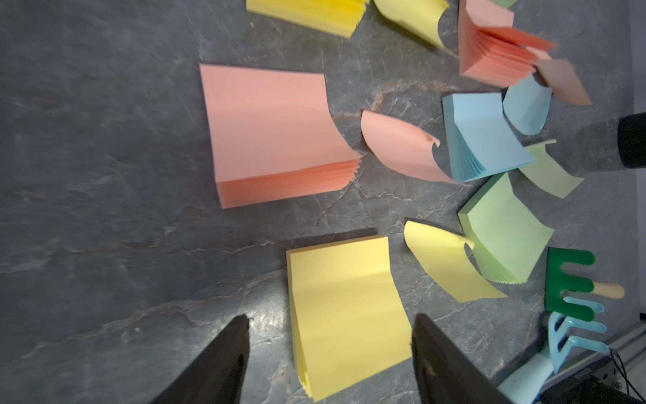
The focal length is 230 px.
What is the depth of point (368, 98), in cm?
18.1
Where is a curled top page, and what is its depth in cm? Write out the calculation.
Location: (398, 142)
Opposite edges: (398, 172), (417, 126)
Size in pixels = √((417 - 398)² + (172 - 126)²) = 50 px
Physical size ≈ 4.2 cm
Distance from the camera = focal length × physical size / size in pixels = 230 × 4.2 / 50 = 19.3 cm
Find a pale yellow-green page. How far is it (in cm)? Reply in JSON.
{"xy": [353, 326], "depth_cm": 13.8}
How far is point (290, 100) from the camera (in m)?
0.148
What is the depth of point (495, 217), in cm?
22.4
